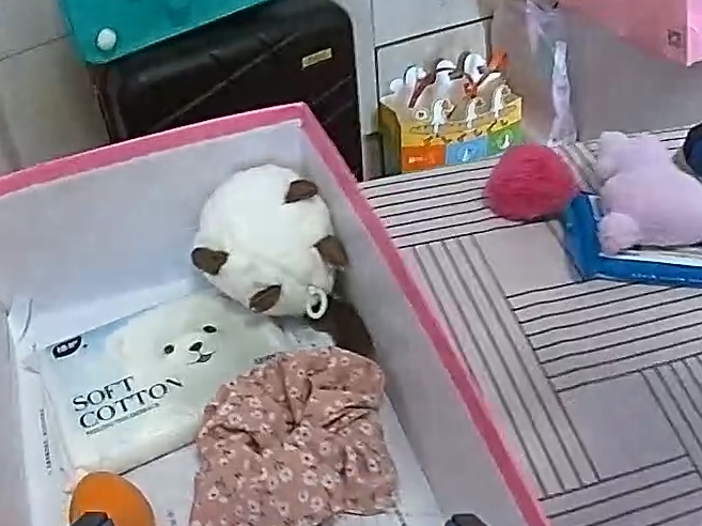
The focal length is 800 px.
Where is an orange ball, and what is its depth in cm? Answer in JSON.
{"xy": [104, 493], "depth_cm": 36.7}
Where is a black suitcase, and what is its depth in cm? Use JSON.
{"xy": [287, 48], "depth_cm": 101.7}
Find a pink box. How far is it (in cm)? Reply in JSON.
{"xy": [44, 232], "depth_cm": 44.3}
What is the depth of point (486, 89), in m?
1.341
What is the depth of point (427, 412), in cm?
35.3
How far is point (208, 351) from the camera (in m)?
0.429
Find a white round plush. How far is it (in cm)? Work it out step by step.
Location: (269, 236)
Edges: (195, 240), (322, 240)
Size in the image = 322 - 195 = 127 px
Actual size ~ 6.8 cm
Depth = focal length * actual size / size in the image = 800 * 6.8 / 127 = 42.8 cm
